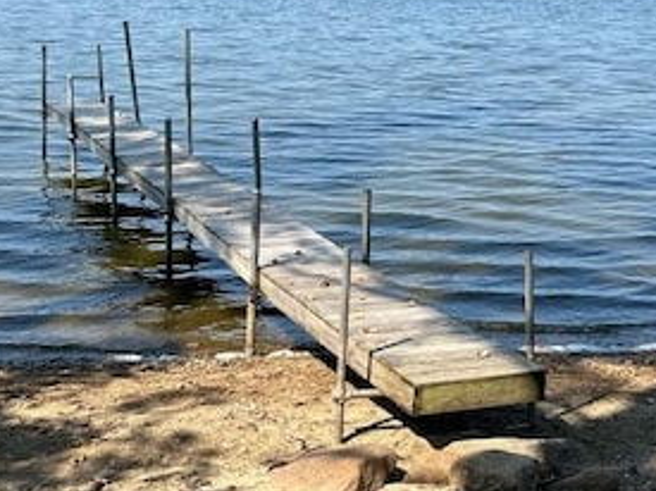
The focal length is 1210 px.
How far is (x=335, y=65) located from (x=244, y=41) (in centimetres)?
1186

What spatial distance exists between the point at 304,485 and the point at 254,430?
1.54m

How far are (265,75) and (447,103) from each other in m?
8.74

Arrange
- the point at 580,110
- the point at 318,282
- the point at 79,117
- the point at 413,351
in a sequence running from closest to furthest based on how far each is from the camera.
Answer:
the point at 413,351, the point at 318,282, the point at 79,117, the point at 580,110

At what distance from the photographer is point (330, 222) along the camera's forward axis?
1889 cm

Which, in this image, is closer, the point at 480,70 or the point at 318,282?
the point at 318,282

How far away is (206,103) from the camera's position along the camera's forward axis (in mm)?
33591

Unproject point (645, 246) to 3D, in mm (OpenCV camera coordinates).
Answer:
(4603, 16, 17582)

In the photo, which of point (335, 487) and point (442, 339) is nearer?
point (335, 487)

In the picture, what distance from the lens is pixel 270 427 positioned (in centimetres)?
946

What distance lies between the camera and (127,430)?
9319 mm

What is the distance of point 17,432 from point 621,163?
706 inches

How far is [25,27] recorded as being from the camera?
199 feet

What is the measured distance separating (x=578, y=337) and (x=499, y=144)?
45.5 feet

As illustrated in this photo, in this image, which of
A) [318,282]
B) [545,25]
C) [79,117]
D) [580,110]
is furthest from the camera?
[545,25]

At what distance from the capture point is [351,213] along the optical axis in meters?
19.6

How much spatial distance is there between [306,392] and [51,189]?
12.5 metres

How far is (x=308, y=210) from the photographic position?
781 inches

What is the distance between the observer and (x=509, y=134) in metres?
28.4

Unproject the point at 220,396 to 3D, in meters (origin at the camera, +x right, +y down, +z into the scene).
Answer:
(-0.91, 1.29, 10.35)

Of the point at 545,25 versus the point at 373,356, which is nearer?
the point at 373,356

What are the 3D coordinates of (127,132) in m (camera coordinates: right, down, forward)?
(-3.64, -2.06, 22.00)

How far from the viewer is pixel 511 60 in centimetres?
4895
